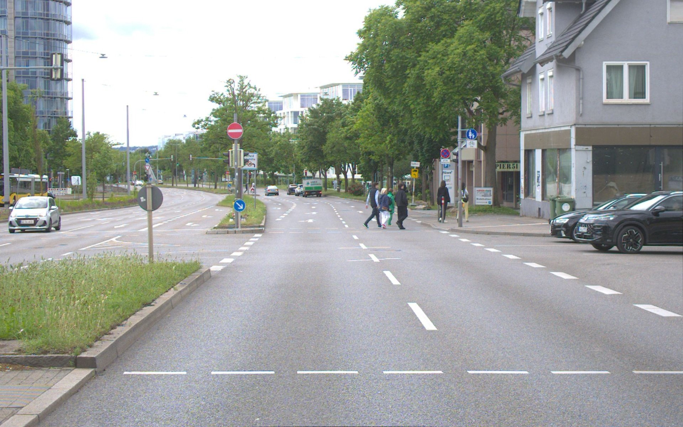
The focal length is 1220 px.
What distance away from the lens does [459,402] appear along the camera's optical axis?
879 centimetres

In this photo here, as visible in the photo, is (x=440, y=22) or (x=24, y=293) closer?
(x=24, y=293)

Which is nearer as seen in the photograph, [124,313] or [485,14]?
[124,313]

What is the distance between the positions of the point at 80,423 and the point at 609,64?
3789 centimetres

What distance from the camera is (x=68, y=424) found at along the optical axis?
7.81 m

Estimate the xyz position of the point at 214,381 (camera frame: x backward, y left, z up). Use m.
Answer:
(-9.68, 1.01, -1.33)

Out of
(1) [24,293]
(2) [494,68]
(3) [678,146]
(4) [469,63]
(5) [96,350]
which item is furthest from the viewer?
(2) [494,68]

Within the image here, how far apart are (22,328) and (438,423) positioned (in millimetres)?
4508

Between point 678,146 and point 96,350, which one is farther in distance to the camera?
point 678,146

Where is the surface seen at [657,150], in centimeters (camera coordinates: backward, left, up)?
(-4385, -1135, 224)

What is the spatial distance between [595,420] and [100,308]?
5.73 m

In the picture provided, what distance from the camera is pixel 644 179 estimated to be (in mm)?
50501

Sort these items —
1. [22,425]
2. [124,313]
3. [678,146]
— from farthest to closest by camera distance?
[678,146]
[124,313]
[22,425]

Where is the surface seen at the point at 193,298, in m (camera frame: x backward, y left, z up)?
(-15.92, 1.93, -1.11)

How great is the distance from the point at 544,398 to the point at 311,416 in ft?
5.96

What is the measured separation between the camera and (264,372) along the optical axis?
10.2m

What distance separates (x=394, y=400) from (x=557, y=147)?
41.6m

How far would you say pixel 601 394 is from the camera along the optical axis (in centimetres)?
919

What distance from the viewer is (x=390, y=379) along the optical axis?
989 cm

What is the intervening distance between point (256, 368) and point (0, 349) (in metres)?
2.16

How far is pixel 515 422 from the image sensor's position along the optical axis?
805 cm

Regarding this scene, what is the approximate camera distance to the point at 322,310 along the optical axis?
1498 centimetres

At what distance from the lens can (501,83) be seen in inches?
2296
